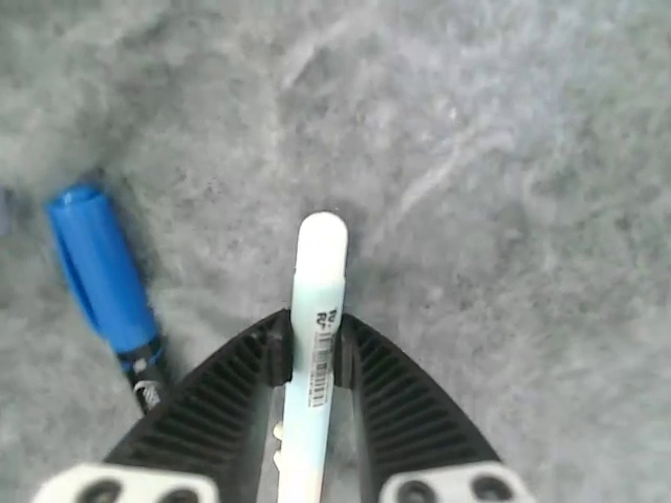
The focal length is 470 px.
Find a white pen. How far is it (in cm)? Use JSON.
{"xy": [318, 296], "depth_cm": 11.9}
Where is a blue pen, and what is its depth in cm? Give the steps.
Pixel: (99, 267)
Opposite edges: (81, 310), (142, 286)
Size in the image = sqrt((142 - 81)**2 + (310 - 286)**2) = 66 px
True size ~ 1.7 cm
Distance from the camera = focal length * true size / size in the image = 470 * 1.7 / 66 = 12.1 cm
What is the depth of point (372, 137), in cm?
11.6
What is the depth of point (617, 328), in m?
0.135
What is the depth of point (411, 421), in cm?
9.3
